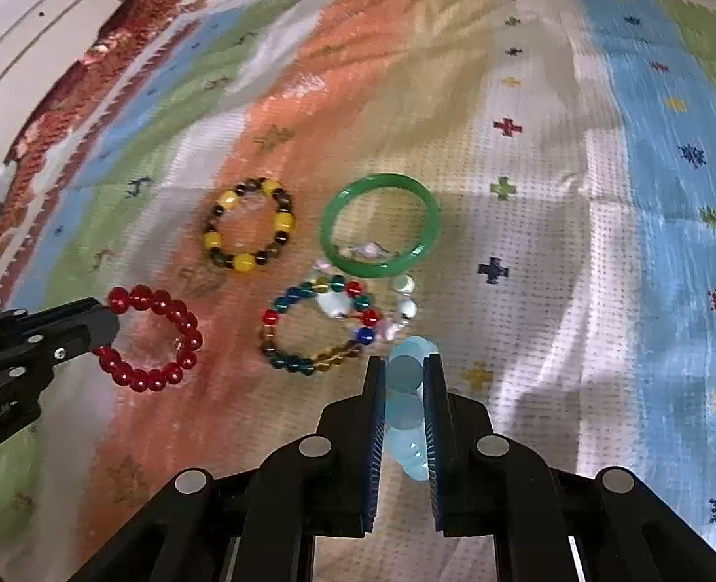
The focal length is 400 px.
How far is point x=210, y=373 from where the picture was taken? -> 23.2 cm.
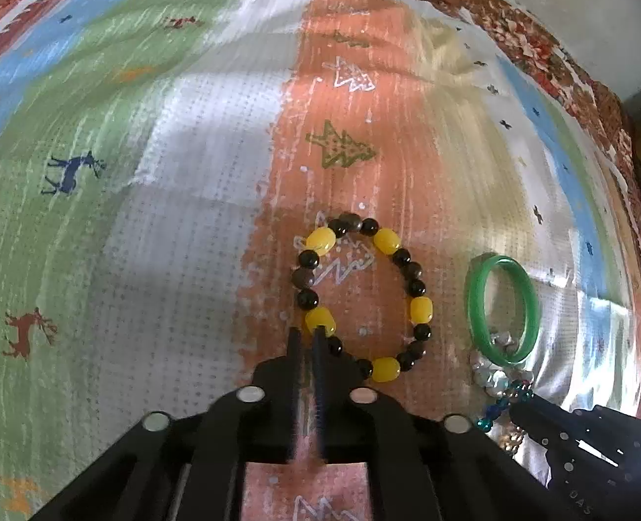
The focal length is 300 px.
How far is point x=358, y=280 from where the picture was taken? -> 14.7 cm.
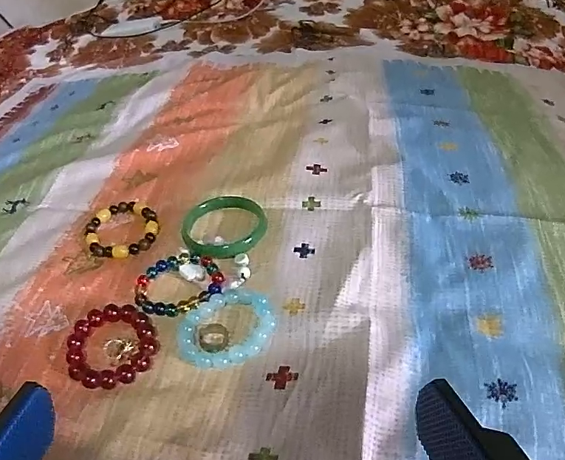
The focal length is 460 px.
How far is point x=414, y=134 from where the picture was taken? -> 48.9 cm.
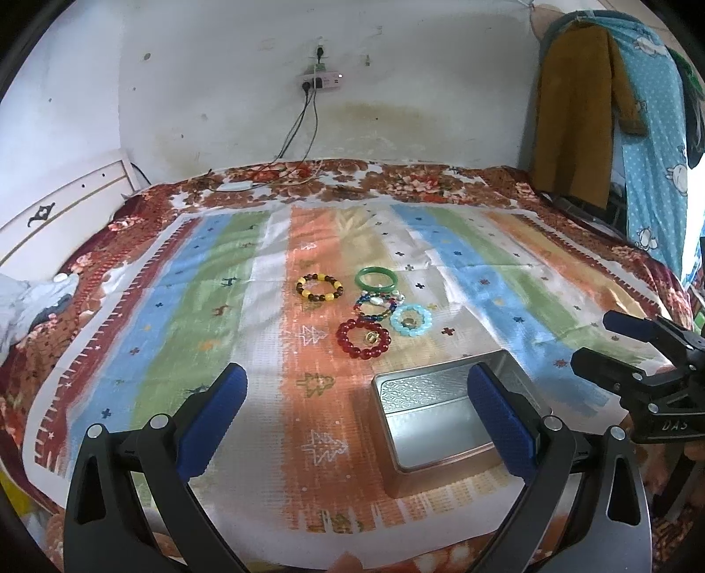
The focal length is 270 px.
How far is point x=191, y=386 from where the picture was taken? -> 26.2 cm.
